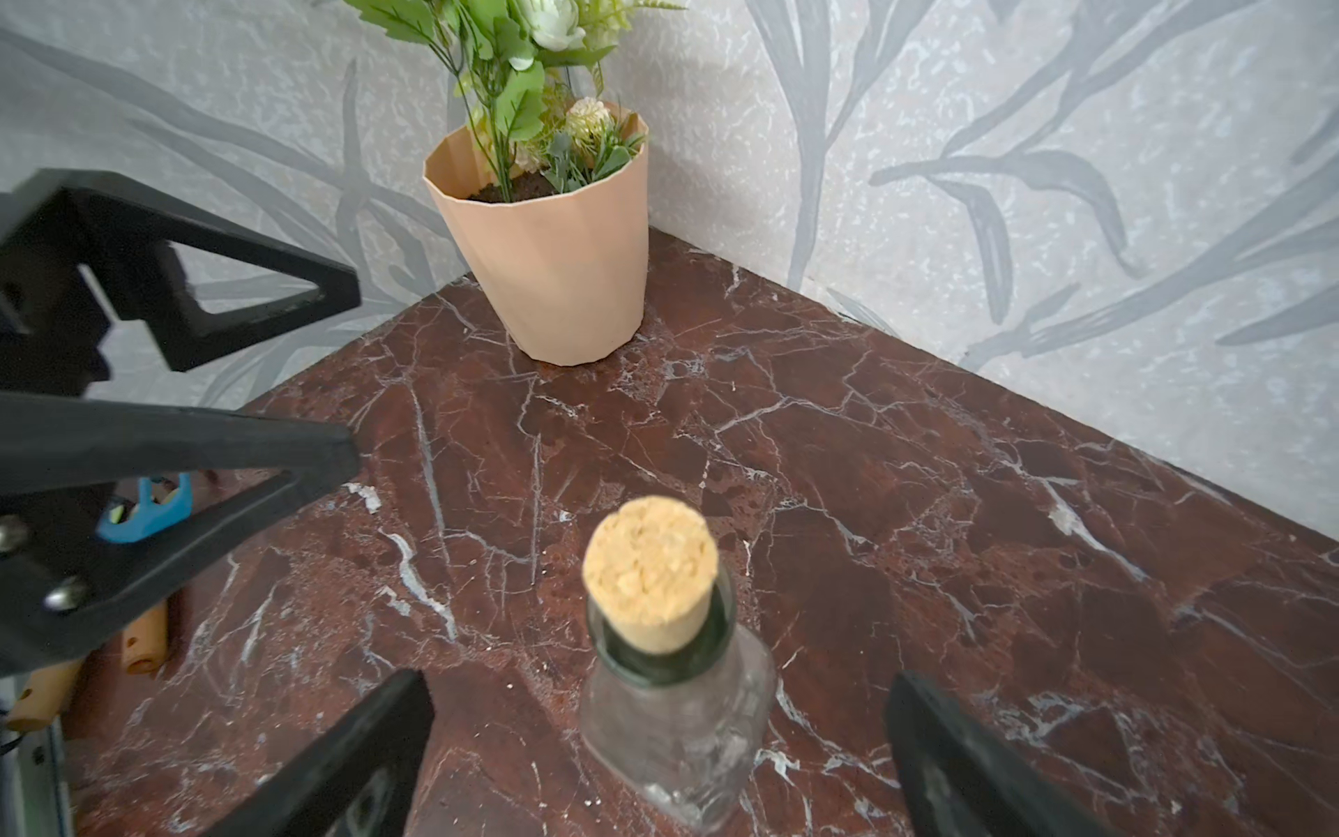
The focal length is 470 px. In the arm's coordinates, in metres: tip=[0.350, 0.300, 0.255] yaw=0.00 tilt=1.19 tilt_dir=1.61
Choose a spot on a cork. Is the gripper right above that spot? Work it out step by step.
Cork: at (648, 570)
Spot straight below the gripper: (656, 690)
Gap right in the picture ≈ 0.002 m
Gap up in the picture ≈ 0.010 m
Picture right, in the arm's axes = (cos(yaw), sin(yaw)) = (cos(0.00), sin(0.00)) = (1.000, 0.000)
Picture up, in the arm's axes = (-sin(yaw), cos(yaw)) = (0.000, 1.000)
Move = gap right * picture right + gap up * picture up = 0.002 * (1.000, 0.000) + 0.010 * (0.000, 1.000) = (0.002, 0.010) m
New position = tip + move = (0.350, 0.300) + (0.002, 0.010) = (0.352, 0.310) m
Distance to move = sqrt(0.002^2 + 0.010^2) = 0.010 m
Lined up (within 0.02 m)? 0.010 < 0.02, so yes
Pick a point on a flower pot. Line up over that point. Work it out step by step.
Flower pot: at (555, 254)
Spot straight below the gripper: (656, 690)
Gap right in the picture ≈ -0.095 m
Gap up in the picture ≈ 0.328 m
Picture right, in the arm's axes = (cos(yaw), sin(yaw)) = (cos(0.00), sin(0.00)) = (1.000, 0.000)
Picture up, in the arm's axes = (-sin(yaw), cos(yaw)) = (0.000, 1.000)
Move = gap right * picture right + gap up * picture up = -0.095 * (1.000, 0.000) + 0.328 * (0.000, 1.000) = (-0.095, 0.328) m
New position = tip + move = (0.350, 0.300) + (-0.095, 0.328) = (0.255, 0.628) m
Distance to move = sqrt((-0.095)^2 + 0.328^2) = 0.341 m
Lined up already (within 0.02 m)? 0.341 >= 0.02, so no
